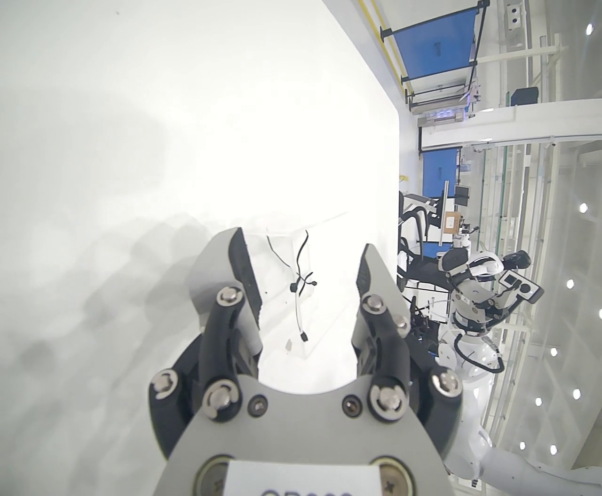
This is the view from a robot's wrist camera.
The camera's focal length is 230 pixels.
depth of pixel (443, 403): 2.5 inches
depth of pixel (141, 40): 3.7 inches
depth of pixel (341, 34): 10.6 inches
